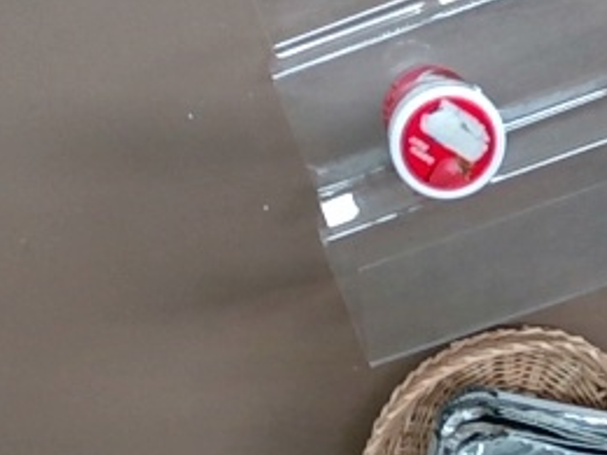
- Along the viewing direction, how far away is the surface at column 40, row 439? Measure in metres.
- It's roughly 0.659 m from the lens.
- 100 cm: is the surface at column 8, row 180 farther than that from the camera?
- no
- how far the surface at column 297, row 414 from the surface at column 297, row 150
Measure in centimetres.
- 18.8 cm or so.
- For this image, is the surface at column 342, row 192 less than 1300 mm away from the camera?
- yes
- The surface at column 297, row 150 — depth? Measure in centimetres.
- About 59.7 cm from the camera.
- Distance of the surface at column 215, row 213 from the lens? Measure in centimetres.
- The camera is 60.9 cm from the surface at column 215, row 213.
